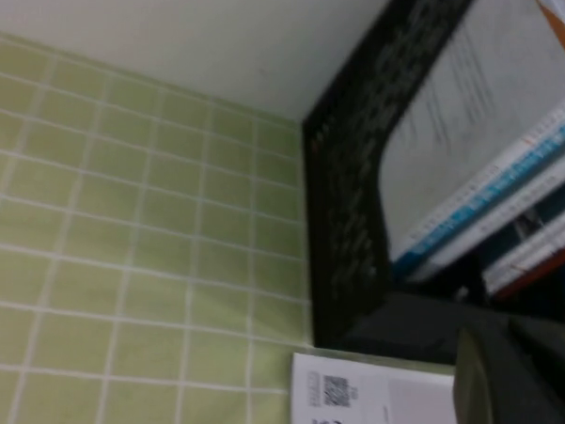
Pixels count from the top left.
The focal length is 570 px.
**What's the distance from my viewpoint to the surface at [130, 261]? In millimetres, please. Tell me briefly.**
From where the picture was taken, the surface at [130, 261] is about 426 millimetres away.

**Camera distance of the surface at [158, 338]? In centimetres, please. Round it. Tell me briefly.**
The z-distance from the camera to the surface at [158, 338] is 40 centimetres.

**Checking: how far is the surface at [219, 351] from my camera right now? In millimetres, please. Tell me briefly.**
The surface at [219, 351] appears at a camera distance of 411 millimetres.

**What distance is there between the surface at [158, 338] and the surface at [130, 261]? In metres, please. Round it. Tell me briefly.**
The 3D distance between the surface at [158, 338] and the surface at [130, 261] comes to 0.06 metres.

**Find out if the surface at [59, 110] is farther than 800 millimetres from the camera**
No

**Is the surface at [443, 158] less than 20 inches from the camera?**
Yes

